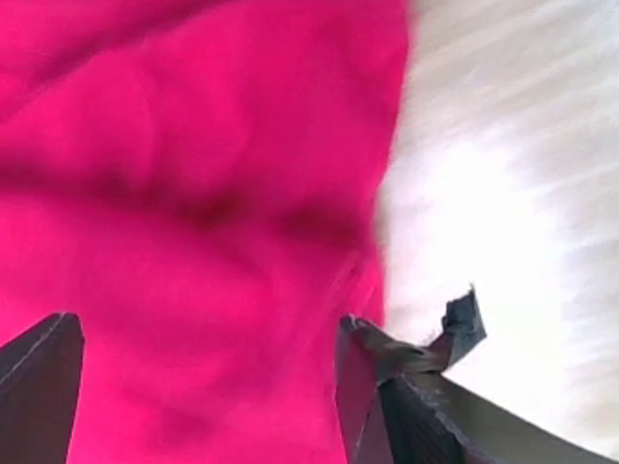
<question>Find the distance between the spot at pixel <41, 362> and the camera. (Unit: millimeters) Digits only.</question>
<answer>113</answer>
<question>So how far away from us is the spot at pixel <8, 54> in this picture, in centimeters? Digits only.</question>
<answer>24.6</answer>
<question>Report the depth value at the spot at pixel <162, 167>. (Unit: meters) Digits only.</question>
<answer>0.239</answer>
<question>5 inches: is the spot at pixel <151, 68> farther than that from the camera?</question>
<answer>yes</answer>
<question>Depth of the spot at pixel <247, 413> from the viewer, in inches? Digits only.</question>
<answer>10.2</answer>
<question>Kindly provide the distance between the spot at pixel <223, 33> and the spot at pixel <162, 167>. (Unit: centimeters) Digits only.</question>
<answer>5.1</answer>
